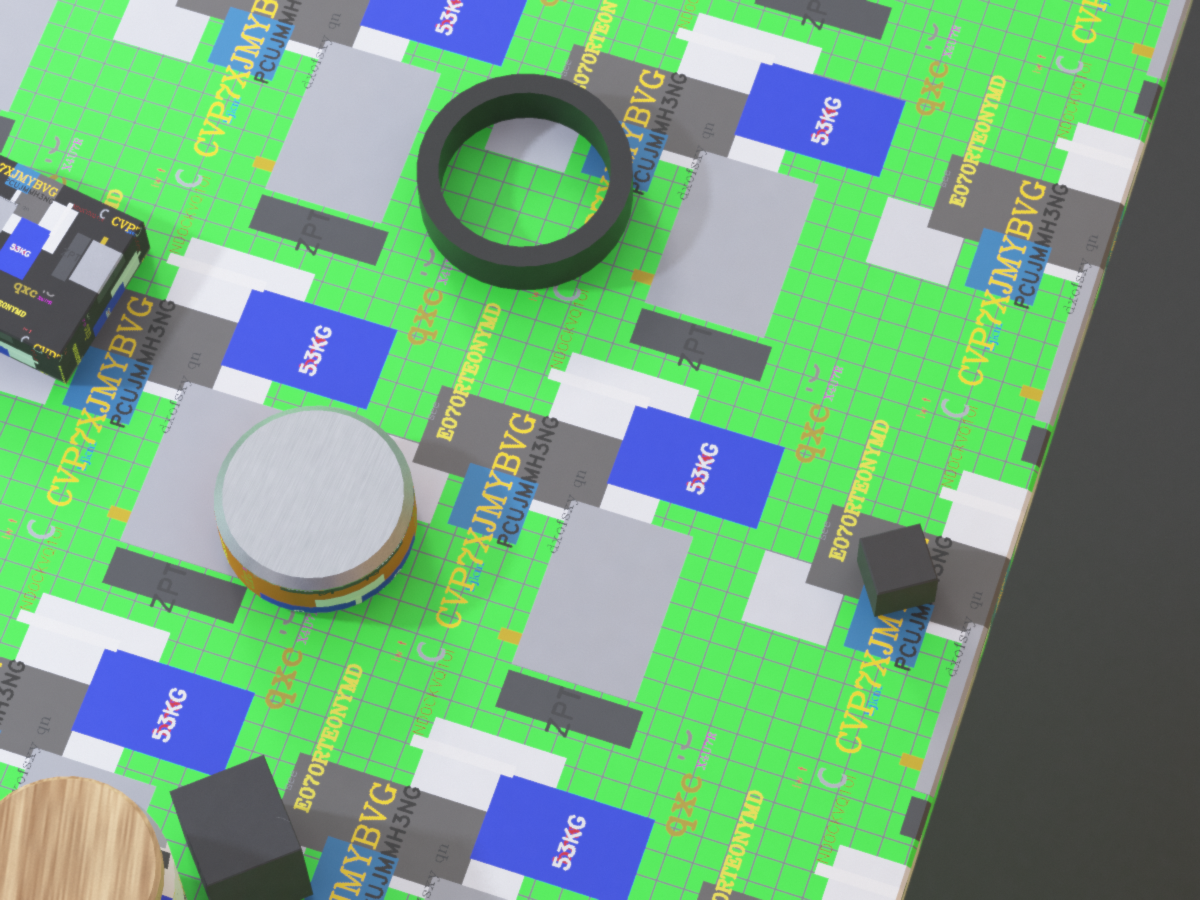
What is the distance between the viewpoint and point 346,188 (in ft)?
6.132

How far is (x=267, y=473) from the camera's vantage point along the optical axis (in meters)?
1.776

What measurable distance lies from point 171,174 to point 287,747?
0.277 meters

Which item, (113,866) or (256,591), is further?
(256,591)

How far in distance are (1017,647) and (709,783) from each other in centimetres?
87.8

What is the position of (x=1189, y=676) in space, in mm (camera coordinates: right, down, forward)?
(365, 140, 2598)

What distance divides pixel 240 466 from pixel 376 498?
60 millimetres

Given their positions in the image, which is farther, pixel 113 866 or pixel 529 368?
pixel 529 368

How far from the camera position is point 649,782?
175.6 cm

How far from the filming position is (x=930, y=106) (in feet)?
6.173

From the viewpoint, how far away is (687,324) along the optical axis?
1840 mm

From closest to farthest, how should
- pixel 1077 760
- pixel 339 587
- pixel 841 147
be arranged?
pixel 339 587
pixel 841 147
pixel 1077 760

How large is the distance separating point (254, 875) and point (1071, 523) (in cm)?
105.5

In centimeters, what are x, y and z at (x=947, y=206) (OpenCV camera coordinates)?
(15.4, -10.8, 186.1)

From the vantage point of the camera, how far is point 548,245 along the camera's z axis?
183.0 cm

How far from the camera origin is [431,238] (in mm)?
1856

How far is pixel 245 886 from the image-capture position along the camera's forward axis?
169.5 centimetres
